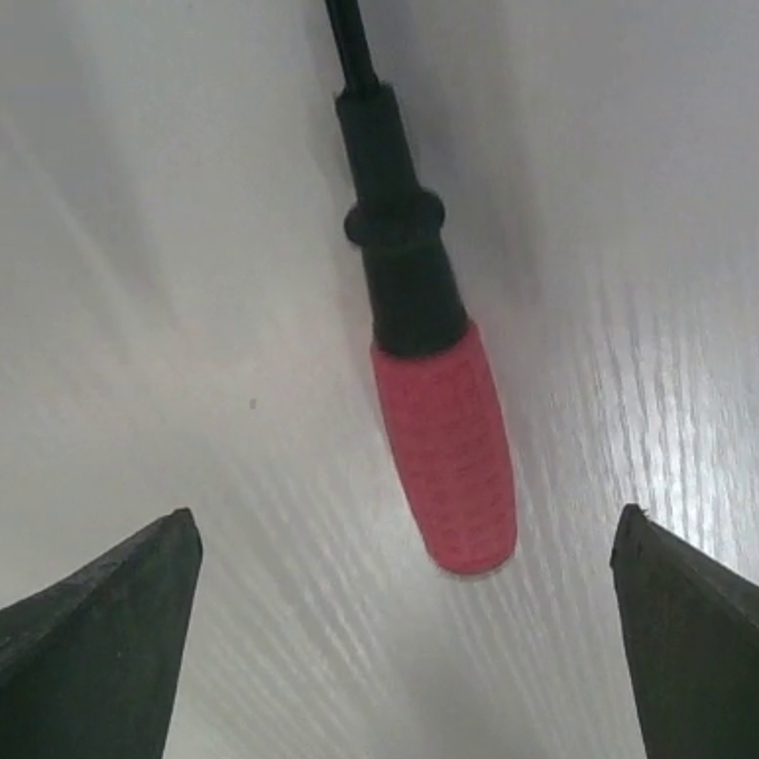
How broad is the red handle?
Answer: 22 millimeters
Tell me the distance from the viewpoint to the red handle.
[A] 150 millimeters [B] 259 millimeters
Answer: A
